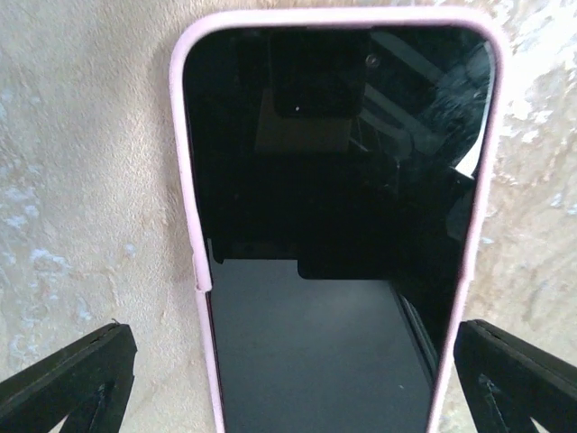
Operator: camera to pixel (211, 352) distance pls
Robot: 11.9 cm
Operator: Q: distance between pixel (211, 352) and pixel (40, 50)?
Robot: 9.9 cm
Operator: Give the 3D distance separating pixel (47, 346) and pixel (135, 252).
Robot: 5.3 cm
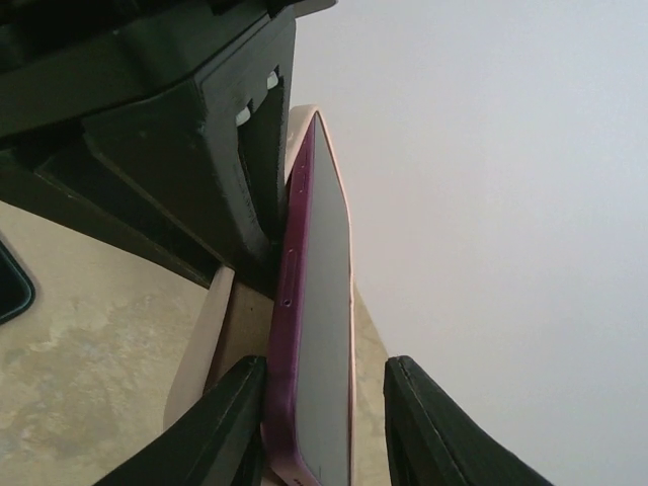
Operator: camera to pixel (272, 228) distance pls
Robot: 12.1 cm
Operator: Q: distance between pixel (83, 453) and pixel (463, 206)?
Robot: 43.6 cm
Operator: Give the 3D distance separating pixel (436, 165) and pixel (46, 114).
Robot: 46.8 cm
